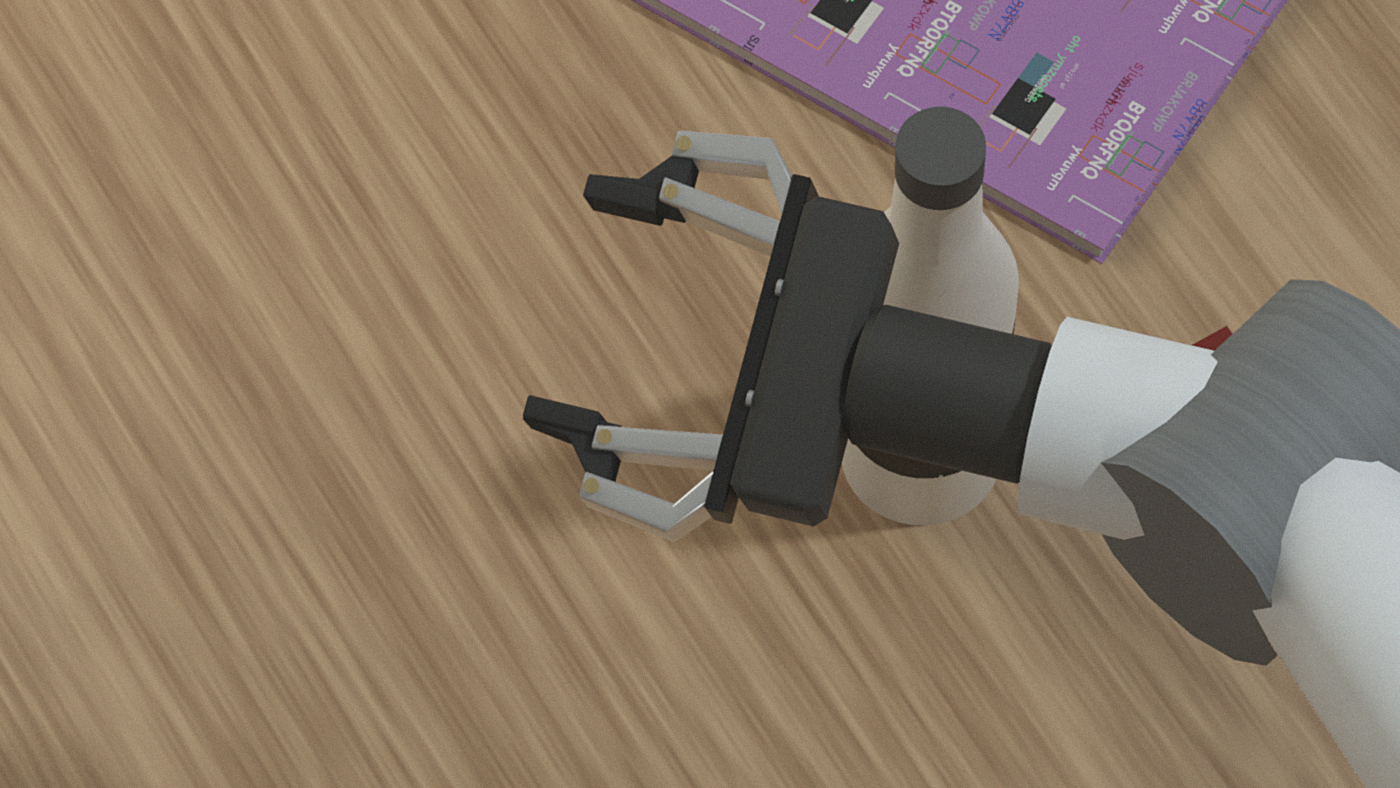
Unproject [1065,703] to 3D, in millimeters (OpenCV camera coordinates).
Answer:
(133, 113, 1729)

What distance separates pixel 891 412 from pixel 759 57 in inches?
19.20

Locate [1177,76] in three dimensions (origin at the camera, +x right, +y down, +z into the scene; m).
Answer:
(0.184, -0.123, 1.833)

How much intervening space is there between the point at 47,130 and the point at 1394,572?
2.330 ft

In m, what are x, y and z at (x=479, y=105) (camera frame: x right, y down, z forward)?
(-0.086, -0.112, 1.845)

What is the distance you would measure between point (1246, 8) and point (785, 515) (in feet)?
1.726

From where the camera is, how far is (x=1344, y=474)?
52.47 inches

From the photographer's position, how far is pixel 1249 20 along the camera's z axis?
184.4 centimetres

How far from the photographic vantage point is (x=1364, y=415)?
1341mm

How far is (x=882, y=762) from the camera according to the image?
67.68 inches

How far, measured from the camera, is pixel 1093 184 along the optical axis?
181.2 cm

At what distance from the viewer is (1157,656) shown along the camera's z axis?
1.737 meters

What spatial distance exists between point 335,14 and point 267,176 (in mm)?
77

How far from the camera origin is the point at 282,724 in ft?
5.672

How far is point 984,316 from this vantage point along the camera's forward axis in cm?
163.4

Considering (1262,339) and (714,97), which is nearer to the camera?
(1262,339)

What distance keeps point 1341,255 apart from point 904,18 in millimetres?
193

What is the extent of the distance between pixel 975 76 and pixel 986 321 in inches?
8.72

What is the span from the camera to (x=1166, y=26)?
184.4 centimetres

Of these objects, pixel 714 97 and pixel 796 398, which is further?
pixel 714 97

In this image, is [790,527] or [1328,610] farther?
[790,527]
